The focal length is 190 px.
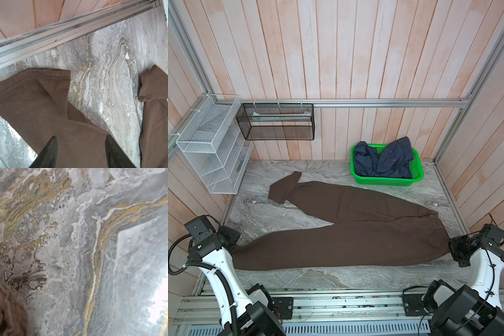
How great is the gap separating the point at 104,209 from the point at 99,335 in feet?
0.274

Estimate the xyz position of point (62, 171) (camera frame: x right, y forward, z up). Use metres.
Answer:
(-0.015, 0.132, 0.049)

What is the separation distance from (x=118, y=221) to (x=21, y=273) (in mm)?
75

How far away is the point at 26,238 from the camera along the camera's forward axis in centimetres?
14.1

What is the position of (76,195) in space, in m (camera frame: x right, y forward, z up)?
(-0.006, 0.134, 0.034)

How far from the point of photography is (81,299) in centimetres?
14.6

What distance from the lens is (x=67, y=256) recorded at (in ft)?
0.464

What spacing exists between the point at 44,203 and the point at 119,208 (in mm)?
47

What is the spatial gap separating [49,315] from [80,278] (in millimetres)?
37

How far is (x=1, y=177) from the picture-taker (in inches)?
5.27

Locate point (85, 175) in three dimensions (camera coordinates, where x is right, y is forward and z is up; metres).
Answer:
(0.000, 0.132, 0.045)

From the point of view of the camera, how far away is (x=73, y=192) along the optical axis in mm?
134

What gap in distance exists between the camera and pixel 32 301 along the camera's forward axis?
0.149 metres

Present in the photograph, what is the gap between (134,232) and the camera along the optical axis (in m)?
0.138

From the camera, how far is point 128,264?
141 mm

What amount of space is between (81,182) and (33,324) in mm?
105

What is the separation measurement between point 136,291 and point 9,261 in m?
0.090

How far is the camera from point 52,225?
0.138 metres
